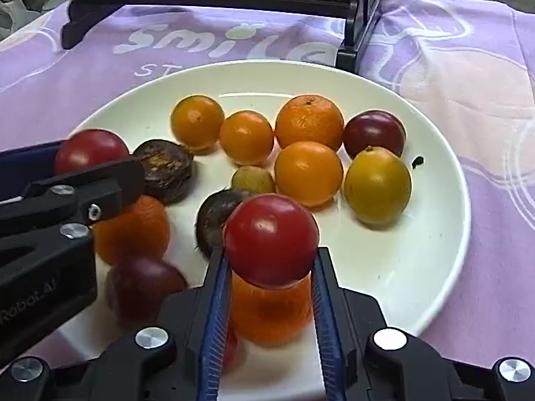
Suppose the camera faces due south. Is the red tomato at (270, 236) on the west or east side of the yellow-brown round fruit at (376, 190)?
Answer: east
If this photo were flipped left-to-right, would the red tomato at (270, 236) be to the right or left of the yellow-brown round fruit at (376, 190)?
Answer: right
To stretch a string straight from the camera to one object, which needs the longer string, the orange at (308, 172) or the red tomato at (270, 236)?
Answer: the orange
